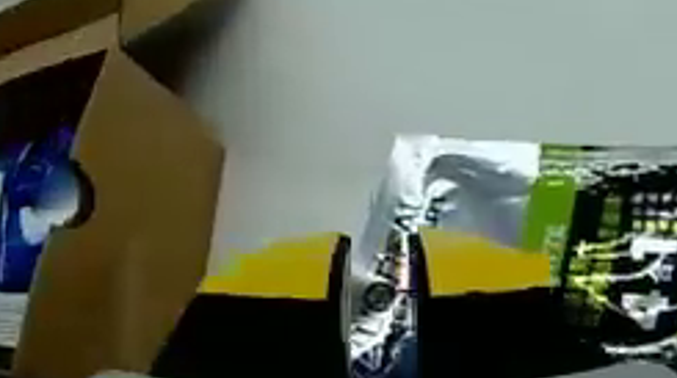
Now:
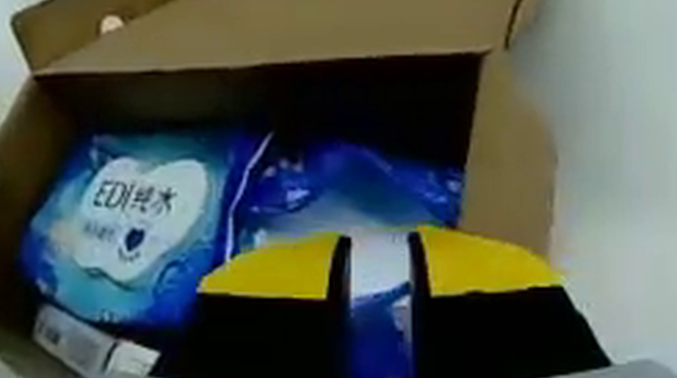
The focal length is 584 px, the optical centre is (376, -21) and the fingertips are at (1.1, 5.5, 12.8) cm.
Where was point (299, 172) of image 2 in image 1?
[47, 162]
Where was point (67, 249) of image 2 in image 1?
out of view
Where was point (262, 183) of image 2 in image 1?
[28, 174]
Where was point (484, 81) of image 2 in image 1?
[103, 75]
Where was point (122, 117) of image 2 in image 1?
out of view
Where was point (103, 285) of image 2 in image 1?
out of view
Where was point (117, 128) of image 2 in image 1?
out of view
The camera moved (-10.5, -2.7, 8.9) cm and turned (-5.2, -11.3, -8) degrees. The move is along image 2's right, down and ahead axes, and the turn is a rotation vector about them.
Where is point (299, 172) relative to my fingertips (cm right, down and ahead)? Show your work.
Match in image 1: (47, 162)
Lens distortion: too large to triangulate
Depth by eye ≈ 21.9 cm
Right of the camera ≈ -3.0 cm
Down from the camera ≈ 7.6 cm
From the fingertips = (right, down, depth) - fingertips = (-3.0, 7.6, 21.9) - (1.1, 5.5, 12.8) = (-4.1, 2.1, 9.1) cm
Would the fingertips close on that exact spot? no
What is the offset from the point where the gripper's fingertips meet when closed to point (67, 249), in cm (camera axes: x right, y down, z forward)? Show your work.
Match in image 1: out of view, so can't triangulate
Depth by eye ≈ 26.6 cm
Right of the camera ≈ -17.2 cm
Down from the camera ≈ 15.1 cm
From the fingertips = (right, down, depth) - fingertips = (-17.2, 15.1, 26.6) - (1.1, 5.5, 12.8) = (-18.3, 9.6, 13.8) cm
Would the fingertips close on that exact spot? no
